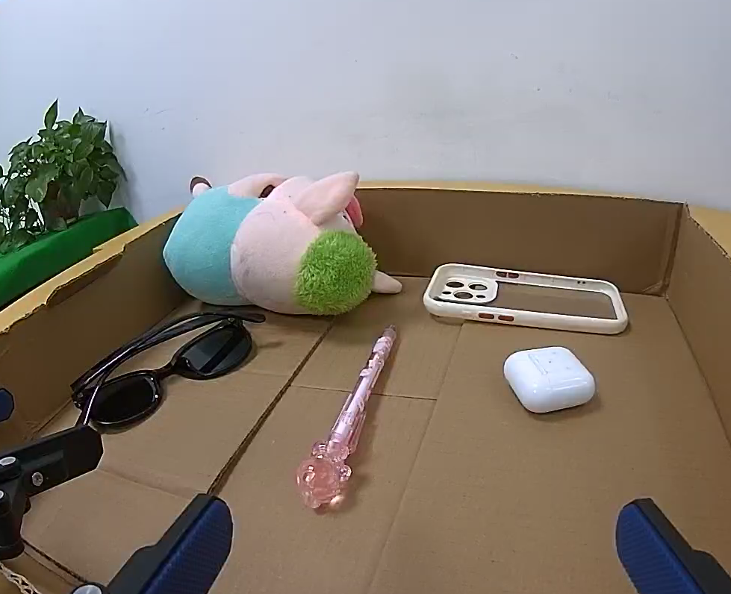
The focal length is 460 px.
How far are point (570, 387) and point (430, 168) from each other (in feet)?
2.386

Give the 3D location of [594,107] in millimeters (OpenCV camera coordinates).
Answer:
(399, -362, 708)

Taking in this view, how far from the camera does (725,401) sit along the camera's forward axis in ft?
0.595

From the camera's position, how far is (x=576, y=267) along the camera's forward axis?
33.6cm

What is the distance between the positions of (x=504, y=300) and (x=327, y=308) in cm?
13.1

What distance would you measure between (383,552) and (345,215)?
0.223m

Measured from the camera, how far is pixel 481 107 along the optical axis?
0.788 m

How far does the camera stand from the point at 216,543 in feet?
0.297

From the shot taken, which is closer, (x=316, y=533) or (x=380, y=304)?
(x=316, y=533)

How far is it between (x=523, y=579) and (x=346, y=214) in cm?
25.3

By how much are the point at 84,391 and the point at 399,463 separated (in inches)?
8.26

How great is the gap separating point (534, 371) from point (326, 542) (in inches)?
5.32

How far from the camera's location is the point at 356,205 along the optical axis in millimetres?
332

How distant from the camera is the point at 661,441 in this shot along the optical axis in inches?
7.33

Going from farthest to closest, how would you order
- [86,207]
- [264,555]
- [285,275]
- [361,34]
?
[86,207] → [361,34] → [285,275] → [264,555]

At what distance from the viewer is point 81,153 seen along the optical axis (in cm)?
99.0

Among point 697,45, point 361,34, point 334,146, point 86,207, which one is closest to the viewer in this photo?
point 697,45

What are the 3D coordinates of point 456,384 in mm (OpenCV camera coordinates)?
(52, 50, 253)

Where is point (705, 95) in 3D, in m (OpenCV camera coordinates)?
(0.594, -0.401, 0.608)

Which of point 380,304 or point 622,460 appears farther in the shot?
point 380,304

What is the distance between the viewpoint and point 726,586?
0.048m

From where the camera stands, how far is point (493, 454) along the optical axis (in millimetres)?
199

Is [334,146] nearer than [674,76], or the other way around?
[674,76]
